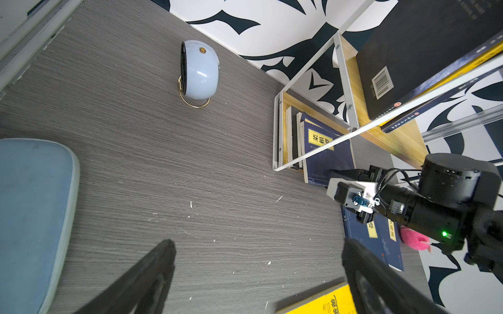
Which way should the end effector shift to line up with the yellow cover label @ (x=318, y=139), left or right? Answer in a sentence. With the gripper as reference, the yellow cover label @ (x=318, y=139) sits to the right.
Do the fingers need to come up or go down in the wrist cam's view to aim at the black book @ (x=428, y=38)? Answer in a sentence. Aiming the end effector at the black book @ (x=428, y=38) requires, in the camera image, a move up.
What move in the plane at right angles to the fingers makes the tool tip face the yellow book @ (x=332, y=301) head-on? Answer in a sentence. Getting the TCP in line with the yellow book @ (x=332, y=301) takes 6.0 in right and 12.9 in down.
How far should you strafe to line up with the black book @ (x=428, y=38)? Answer in a sentence. The lateral offset of the black book @ (x=428, y=38) from the gripper fingertips is 8.3 in right.
Forward distance along the gripper's pointing direction, fingertips to the yellow cover label @ (x=318, y=139)? Answer in a sentence. For the fingertips to be even with the yellow cover label @ (x=318, y=139), the arm must advance 12.4 in.
